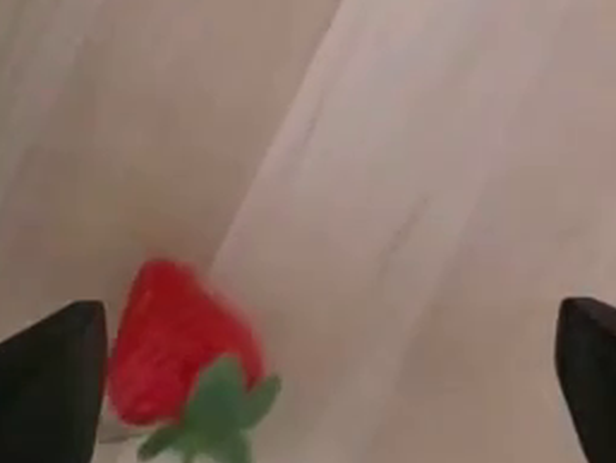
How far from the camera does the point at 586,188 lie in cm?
17.7

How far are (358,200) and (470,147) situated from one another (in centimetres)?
2.8

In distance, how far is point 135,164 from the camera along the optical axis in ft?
0.552

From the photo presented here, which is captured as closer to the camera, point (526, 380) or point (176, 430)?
point (176, 430)

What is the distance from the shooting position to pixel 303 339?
174 mm

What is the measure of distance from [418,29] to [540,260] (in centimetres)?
5.8

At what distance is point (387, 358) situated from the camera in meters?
0.175

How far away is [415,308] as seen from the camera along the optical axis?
0.175 m

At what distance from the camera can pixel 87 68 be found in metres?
0.166

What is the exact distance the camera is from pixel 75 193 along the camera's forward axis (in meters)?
0.167

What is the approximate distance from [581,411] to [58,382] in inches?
2.53

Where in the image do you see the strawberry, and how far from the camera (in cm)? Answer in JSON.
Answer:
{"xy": [168, 346], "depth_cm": 14.6}

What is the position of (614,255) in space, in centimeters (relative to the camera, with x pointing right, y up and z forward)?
(6.8, -0.5, 17.9)

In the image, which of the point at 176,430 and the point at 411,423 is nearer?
the point at 176,430

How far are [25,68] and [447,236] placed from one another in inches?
3.94

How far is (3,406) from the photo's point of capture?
0.071 meters

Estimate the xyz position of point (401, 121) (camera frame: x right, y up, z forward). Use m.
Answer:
(0.020, 0.025, 0.173)

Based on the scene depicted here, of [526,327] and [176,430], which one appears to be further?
[526,327]
